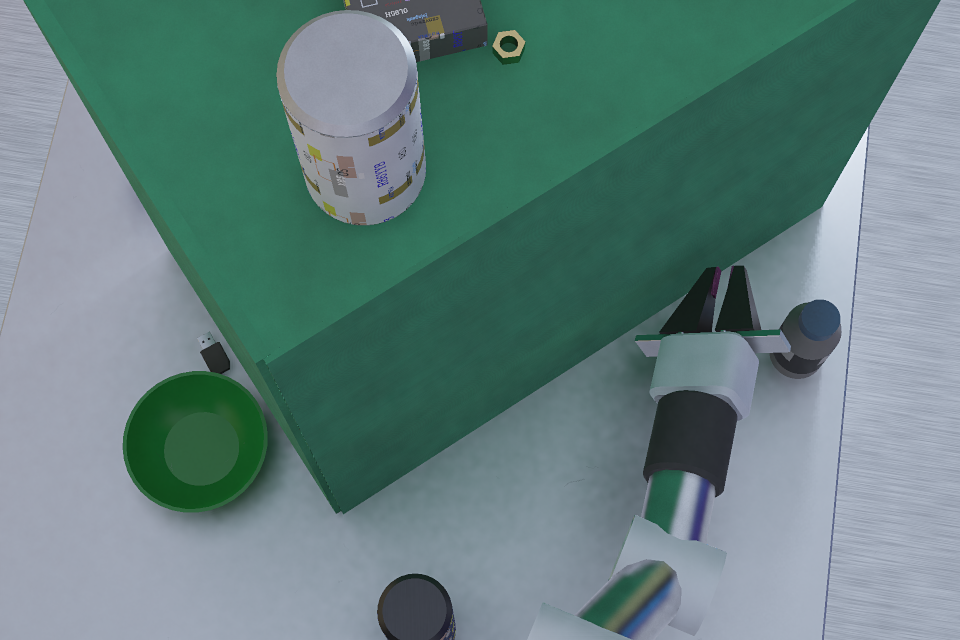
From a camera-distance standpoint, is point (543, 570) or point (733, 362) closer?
point (733, 362)

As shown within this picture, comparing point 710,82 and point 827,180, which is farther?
point 827,180

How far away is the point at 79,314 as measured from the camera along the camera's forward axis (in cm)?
125.9

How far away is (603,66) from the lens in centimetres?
83.6

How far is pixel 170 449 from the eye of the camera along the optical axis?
48.02 inches

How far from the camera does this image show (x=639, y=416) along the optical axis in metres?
1.231

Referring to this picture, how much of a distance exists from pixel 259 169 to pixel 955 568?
4.962 ft

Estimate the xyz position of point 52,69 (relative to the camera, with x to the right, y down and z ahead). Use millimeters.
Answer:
(-651, -381, 2282)

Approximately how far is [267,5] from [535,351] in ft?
1.224

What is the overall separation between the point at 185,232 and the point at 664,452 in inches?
16.41

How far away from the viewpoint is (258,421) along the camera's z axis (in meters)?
1.204

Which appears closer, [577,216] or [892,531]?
[577,216]

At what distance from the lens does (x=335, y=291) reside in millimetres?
797

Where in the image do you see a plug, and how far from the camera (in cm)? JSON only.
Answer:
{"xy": [213, 354], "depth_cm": 124.0}

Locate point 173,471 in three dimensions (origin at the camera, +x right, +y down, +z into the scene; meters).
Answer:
(-0.248, 0.123, 1.214)

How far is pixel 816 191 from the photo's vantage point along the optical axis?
48.01 inches

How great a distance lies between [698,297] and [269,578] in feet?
1.328

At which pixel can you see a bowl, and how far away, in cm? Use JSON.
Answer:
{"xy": [195, 441], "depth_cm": 122.2}

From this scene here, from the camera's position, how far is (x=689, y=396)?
3.564 feet
